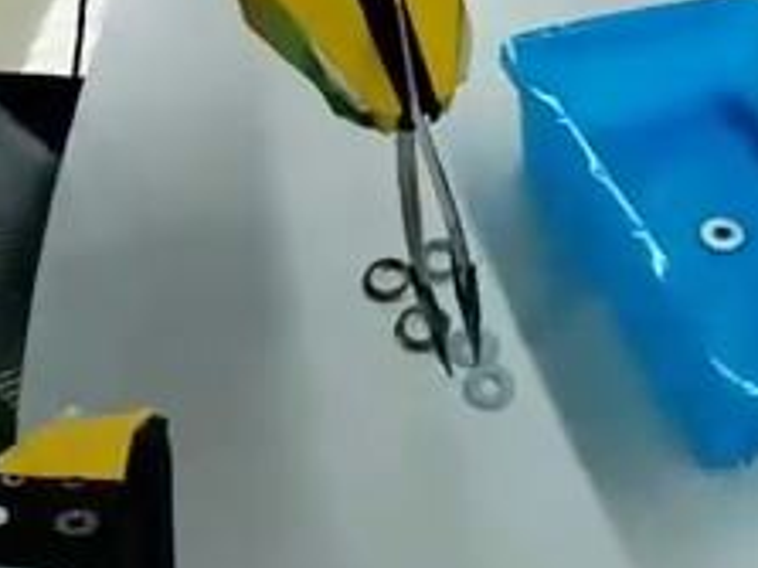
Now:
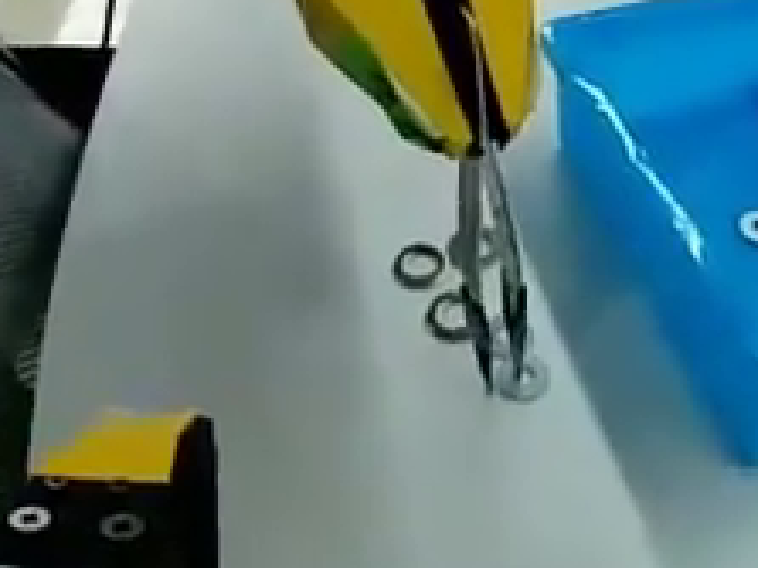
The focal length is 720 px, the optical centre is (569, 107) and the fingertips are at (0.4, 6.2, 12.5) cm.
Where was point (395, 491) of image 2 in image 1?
[366, 498]
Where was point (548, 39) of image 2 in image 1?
[510, 55]
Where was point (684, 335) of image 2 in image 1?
[646, 340]
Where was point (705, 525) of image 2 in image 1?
[674, 527]
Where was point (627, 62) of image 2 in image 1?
[587, 76]
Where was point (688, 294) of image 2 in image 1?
[649, 300]
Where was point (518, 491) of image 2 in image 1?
[486, 496]
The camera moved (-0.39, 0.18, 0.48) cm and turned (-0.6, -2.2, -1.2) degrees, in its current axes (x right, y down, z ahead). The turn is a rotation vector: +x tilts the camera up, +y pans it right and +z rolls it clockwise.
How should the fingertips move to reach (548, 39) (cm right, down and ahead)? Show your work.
Same point in image 1: (510, 55)
Lens distortion: small
With the camera's turn undone = (510, 55) rotated by (0.6, 2.2, 1.2) degrees = (539, 47)
Shift in x = 539 - 548 = -9 px, too small to triangulate
Estimated depth: about 25.6 cm
Right of the camera = (x - centre x) * depth / focal length = (548 - 569) * 25.6 / 720 = -0.7 cm
Down from the camera = (y - centre y) * depth / focal length = (39 - 107) * 25.6 / 720 = -2.4 cm
Offset = (right, down, depth) - fingertips = (-0.7, -2.4, 25.6) - (0.4, 6.2, 12.5) = (-1.1, -8.6, 13.1) cm
Is that point where the fingertips would close? no
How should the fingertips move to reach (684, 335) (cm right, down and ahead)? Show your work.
Same point in image 1: (646, 340)
Lens distortion: too large to triangulate
Estimated depth: about 19.7 cm
Right of the camera: about 3.3 cm
Down from the camera: about 6.5 cm
Offset = (right, down, depth) - fingertips = (3.3, 6.5, 19.7) - (0.4, 6.2, 12.5) = (2.9, 0.3, 7.2) cm
Is that point where the fingertips would close? no
